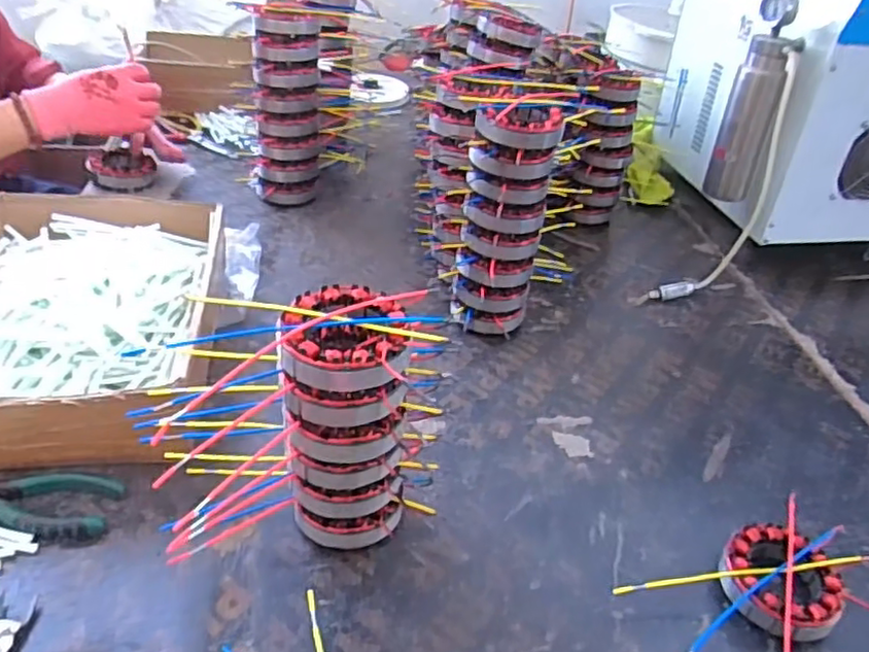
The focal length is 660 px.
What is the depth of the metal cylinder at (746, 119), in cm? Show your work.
Opposite edges: (773, 36), (724, 202)
Actual size ≈ 23.3 cm
Apparent size = sqrt((773 - 724)^2 + (202 - 36)^2) = 173 px
Depth = focal length * actual size / apparent size = 660 * 23.3 / 173 = 88.9 cm
